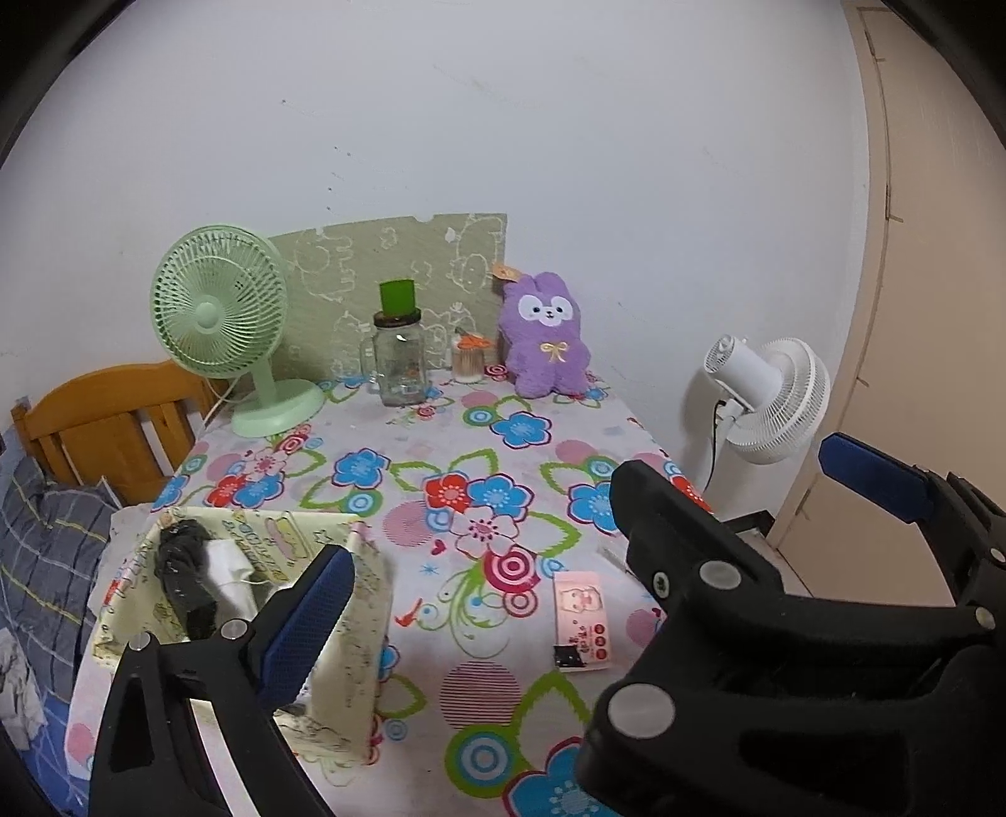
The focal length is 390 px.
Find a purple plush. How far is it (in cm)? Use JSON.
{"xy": [539, 318], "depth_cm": 59.5}
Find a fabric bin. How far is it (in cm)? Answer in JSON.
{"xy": [281, 543], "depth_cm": 25.3}
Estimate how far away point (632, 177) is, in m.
0.57
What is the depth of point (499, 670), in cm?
25.1
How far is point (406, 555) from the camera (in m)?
0.34
